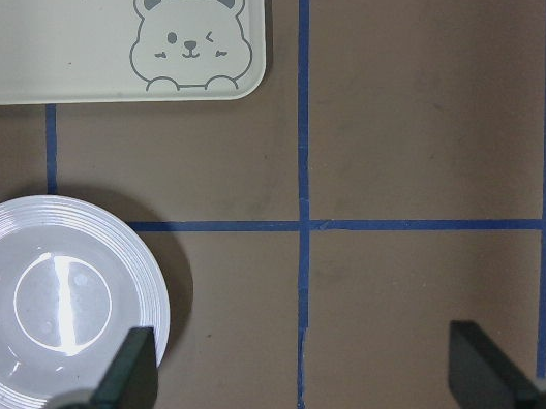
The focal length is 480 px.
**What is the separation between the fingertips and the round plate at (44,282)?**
384 millimetres

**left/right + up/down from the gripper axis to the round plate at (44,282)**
left: 225 millimetres / down: 94 millimetres

